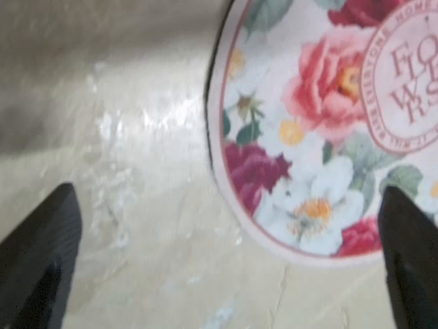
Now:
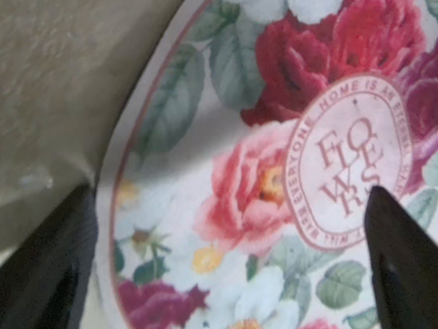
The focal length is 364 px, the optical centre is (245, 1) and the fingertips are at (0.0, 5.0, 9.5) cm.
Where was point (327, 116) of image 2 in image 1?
[401, 29]
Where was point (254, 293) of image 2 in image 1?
[328, 176]
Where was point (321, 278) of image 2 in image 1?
[384, 177]
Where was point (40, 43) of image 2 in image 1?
out of view
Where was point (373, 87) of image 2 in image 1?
out of view
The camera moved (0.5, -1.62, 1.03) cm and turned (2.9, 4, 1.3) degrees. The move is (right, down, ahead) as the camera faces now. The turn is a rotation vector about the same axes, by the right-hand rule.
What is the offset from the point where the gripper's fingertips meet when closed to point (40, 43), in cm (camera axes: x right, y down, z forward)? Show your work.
Same point in image 1: out of view, so can't triangulate
Depth by eye ≈ 7.8 cm
Right of the camera = (x - centre x) × depth / focal length = (40 - 245) × 7.8 / 364 = -4.4 cm
Down from the camera = (y - centre y) × depth / focal length = (43 - 1) × 7.8 / 364 = 0.9 cm
Offset = (right, down, depth) - fingertips = (-4.4, 0.9, 7.8) - (0.0, 5.0, 9.5) = (-4.4, -4.1, -1.7) cm
Would the fingertips close on that exact spot? no
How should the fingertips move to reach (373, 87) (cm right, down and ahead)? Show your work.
Same point in image 1: out of view, so can't triangulate
Depth by eye ≈ 12.1 cm
Right of the camera ≈ 4.3 cm
Down from the camera ≈ 2.7 cm
Offset = (right, down, depth) - fingertips = (4.3, 2.7, 12.1) - (0.0, 5.0, 9.5) = (4.3, -2.3, 2.6) cm
Would the fingertips close on that exact spot? no
